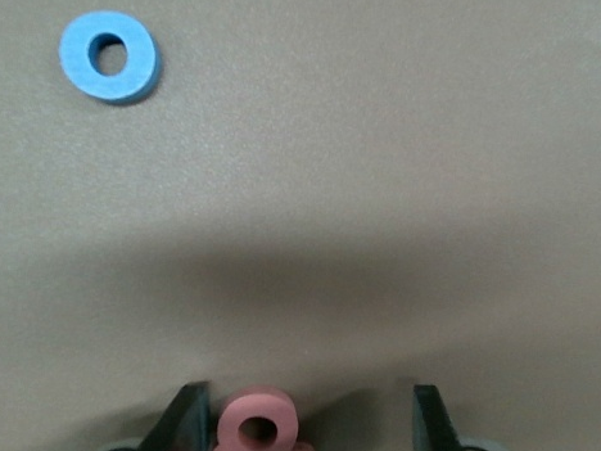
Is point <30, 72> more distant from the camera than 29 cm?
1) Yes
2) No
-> 2
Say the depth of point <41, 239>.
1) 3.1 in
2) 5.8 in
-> 2
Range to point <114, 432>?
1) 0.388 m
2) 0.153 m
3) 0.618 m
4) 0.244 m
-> 2
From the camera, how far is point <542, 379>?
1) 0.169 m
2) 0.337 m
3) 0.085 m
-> 1
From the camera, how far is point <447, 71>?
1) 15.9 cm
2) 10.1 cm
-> 1
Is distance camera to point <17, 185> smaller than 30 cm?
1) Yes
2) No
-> 1
